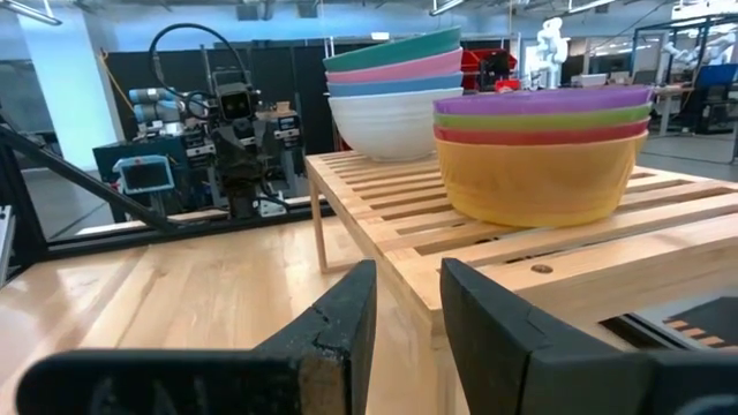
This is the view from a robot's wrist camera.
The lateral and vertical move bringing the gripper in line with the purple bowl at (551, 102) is 7.5 cm right and 4.2 cm up.
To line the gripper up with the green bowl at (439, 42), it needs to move 5.3 cm right.
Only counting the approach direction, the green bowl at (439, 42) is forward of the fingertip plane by 28.1 cm.
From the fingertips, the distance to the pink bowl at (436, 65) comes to 28.8 cm.
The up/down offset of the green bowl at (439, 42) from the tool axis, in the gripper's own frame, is 8.0 cm up.
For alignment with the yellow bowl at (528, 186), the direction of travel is right.
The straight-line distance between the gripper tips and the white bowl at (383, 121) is 25.5 cm.
